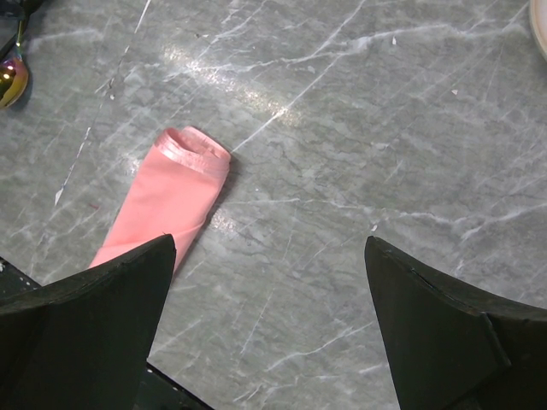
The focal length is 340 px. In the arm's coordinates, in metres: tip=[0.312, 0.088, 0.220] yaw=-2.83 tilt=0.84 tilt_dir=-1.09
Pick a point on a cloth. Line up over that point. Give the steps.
Cloth: pixel (183, 171)
Where the gripper would land: (313, 211)
Gap right in the image ≈ -0.131 m
Gap up in the image ≈ 0.042 m
Image right, in the arm's axes = (cos(yaw), sin(yaw)) = (cos(-2.83), sin(-2.83)) = (-0.952, -0.307)
Image up, in the arm's axes = (-sin(yaw), cos(yaw)) = (0.307, -0.952)
Move = gap right · image right + gap up · image up = -0.131 · (-0.952, -0.307) + 0.042 · (0.307, -0.952) = (0.138, 0.000) m
Goal = tip + move = (0.312, 0.088) + (0.138, 0.000) = (0.450, 0.088) m
Distance to move = √(0.138² + 0.000²) = 0.138 m
Already lined up (within 0.02 m)? 0.138 ≥ 0.02, so no
